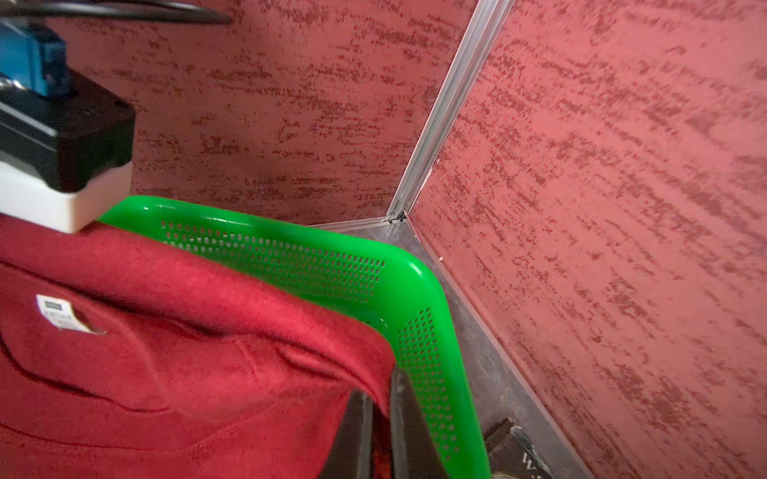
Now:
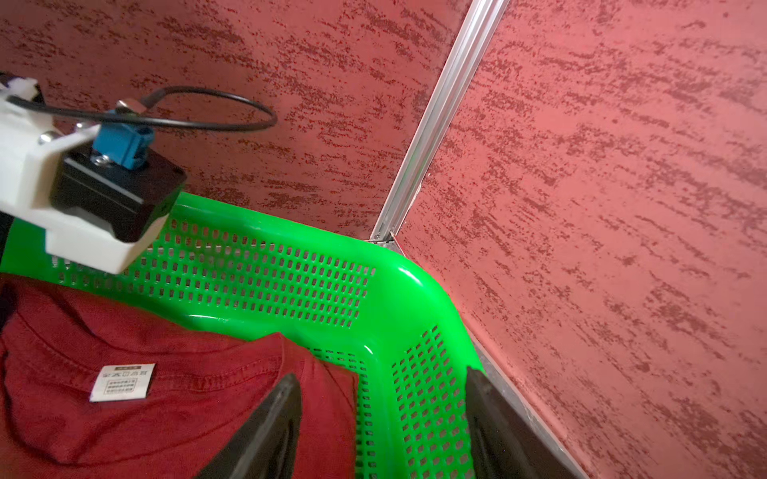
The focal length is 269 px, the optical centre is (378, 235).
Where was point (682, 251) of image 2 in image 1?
[637, 253]
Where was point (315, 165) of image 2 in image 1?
[335, 162]
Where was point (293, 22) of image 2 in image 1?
[311, 52]
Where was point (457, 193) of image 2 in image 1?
[462, 181]
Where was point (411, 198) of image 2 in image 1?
[423, 180]
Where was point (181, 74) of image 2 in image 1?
[226, 109]
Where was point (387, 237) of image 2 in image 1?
[401, 215]
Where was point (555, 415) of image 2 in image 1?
[529, 368]
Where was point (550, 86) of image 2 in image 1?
[547, 90]
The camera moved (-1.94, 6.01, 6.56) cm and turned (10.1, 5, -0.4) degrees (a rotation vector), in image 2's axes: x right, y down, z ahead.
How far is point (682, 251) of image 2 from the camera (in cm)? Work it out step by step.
Match in image 1: (637, 253)
Lens distortion: small
Corrected for the turn = (637, 253) rotated by (-10.1, -5, 0.4) degrees = (601, 300)
Disparity in x = 601 − 682 = -81 px
Pixels from centre = 601 − 378 = 223 px
Depth = (focal length × move right − pixels from centre × move ahead) / disparity = (269 × (-1.94) − 223 × 6.56) / (-81) = (-521.86 − 1462.88) / (-81) = -1984.74 / (-81) = 24.5 cm
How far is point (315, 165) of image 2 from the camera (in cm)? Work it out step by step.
Match in image 1: (335, 162)
Lens distortion: small
Corrected for the turn = (335, 162) rotated by (-10.1, -5, 0.4) degrees = (313, 210)
Disparity in y = 210 − 165 = 45 px
Pixels from centre = 210 − 235 = -25 px
Depth = (focal length × move down − pixels from centre × move ahead) / disparity = (269 × 6.01 − (-25) × 6.56) / 45 = (1616.69 − (-164)) / 45 = 1780.69 / 45 = 39.6 cm
